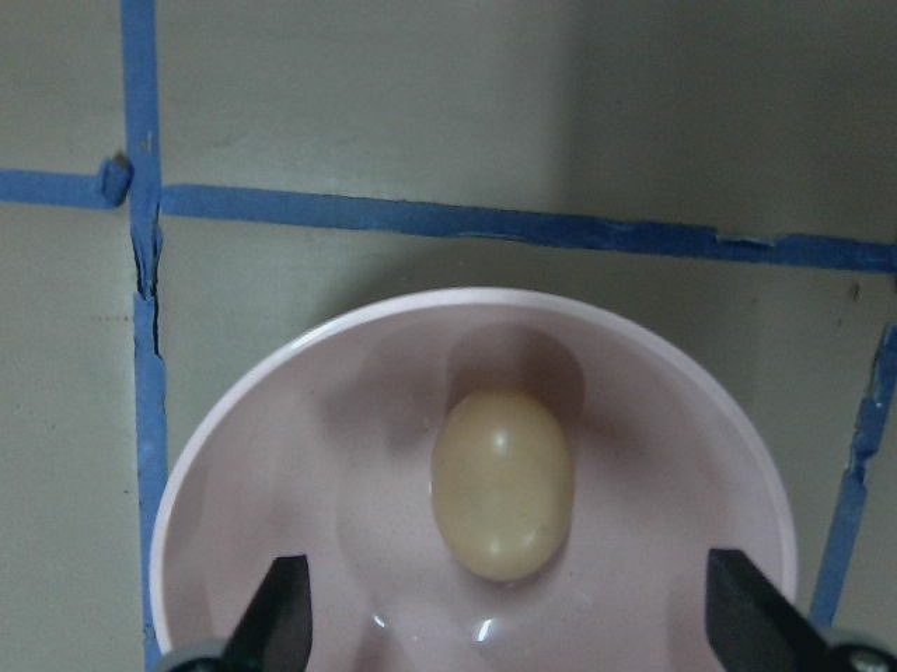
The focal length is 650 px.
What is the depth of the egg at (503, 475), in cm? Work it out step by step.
Real size ≈ 5.4 cm
Opposite edges: (503, 389), (503, 580)
Size in the image = 580 − 389 = 191 px
Depth = focal length × real size ÷ size in the image = 650 × 5.4 ÷ 191 = 18.4 cm
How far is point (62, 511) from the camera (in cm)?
22.2
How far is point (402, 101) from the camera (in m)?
0.19
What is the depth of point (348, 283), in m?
0.20
